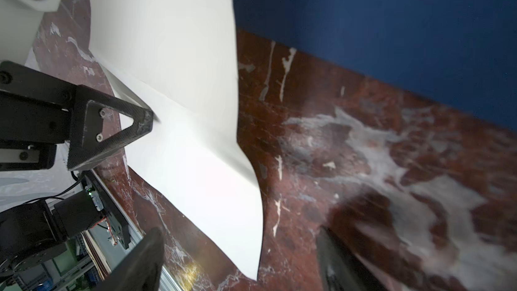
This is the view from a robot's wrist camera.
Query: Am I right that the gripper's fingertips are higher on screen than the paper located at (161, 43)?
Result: No.
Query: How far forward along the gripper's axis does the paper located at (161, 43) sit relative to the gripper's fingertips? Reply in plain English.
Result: The approach-axis offset between the TCP and the paper located at (161, 43) is 83 mm.
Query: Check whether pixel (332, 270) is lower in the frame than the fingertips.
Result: Yes.
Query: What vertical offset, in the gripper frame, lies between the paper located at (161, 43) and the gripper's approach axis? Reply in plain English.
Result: In the gripper's frame, the paper located at (161, 43)'s up/down displacement from the approach line is 66 mm up.
